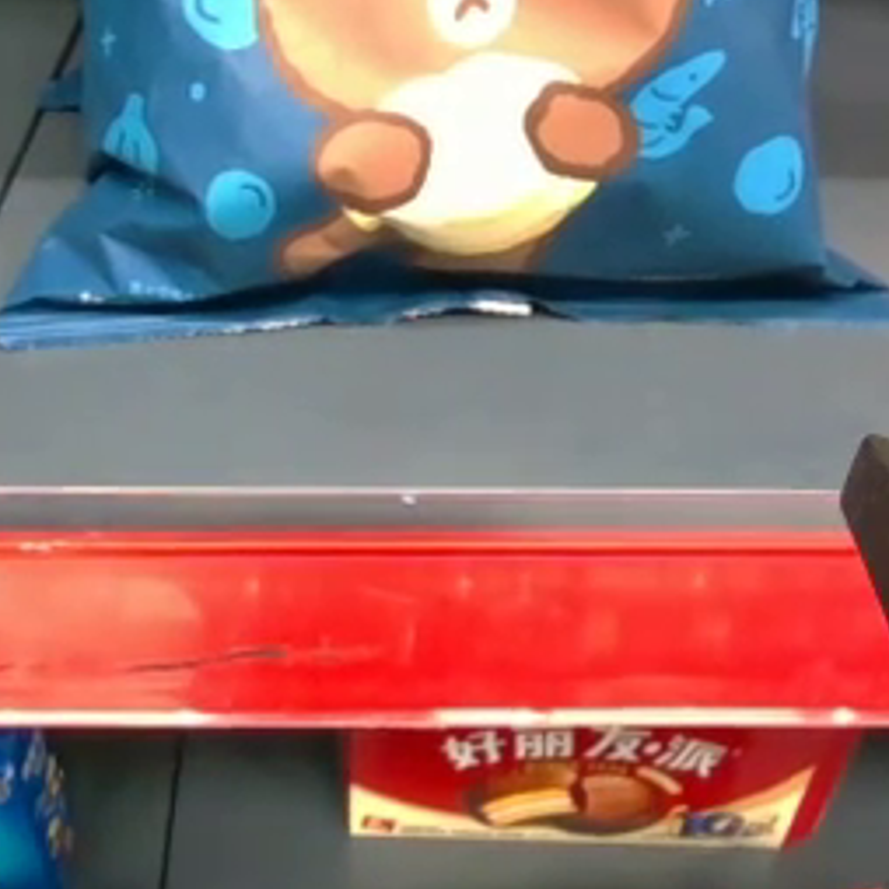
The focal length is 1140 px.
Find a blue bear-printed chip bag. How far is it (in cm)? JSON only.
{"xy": [449, 78], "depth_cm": 22.7}
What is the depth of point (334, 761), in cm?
63.7
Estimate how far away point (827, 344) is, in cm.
26.6
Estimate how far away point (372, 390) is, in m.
0.25
